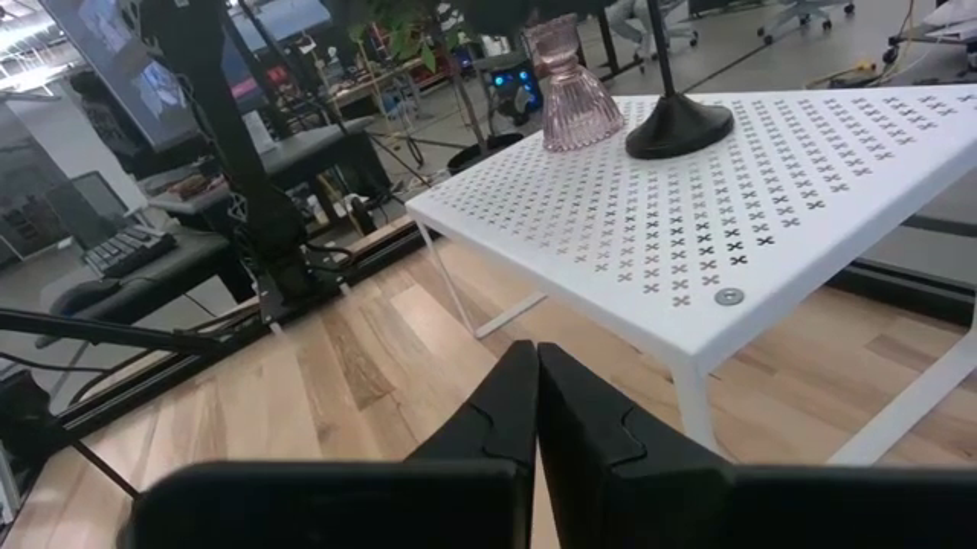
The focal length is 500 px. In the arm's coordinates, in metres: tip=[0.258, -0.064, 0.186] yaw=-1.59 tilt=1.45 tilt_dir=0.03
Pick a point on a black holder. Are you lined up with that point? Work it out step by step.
Black holder: at (687, 124)
Going straight down, the gripper lands: below the picture
Gap right in the picture ≈ 0.109 m
Gap up in the picture ≈ 0.235 m
Picture right, in the arm's axes = (cos(yaw), sin(yaw)) = (cos(-1.59), sin(-1.59)) = (-0.019, -1.000)
Picture up, in the arm's axes = (-sin(yaw), cos(yaw)) = (1.000, -0.019)
Move = gap right * picture right + gap up * picture up = 0.109 * (-0.019, -1.000) + 0.235 * (1.000, -0.019) = (0.233, -0.113) m
Target = tip + move = (0.258, -0.064) + (0.233, -0.113) = (0.491, -0.177) m
Length of the move = sqrt(0.233^2 + (-0.113)^2) = 0.259 m
Lined up (within 0.02 m)? 0.259 >= 0.02, so no
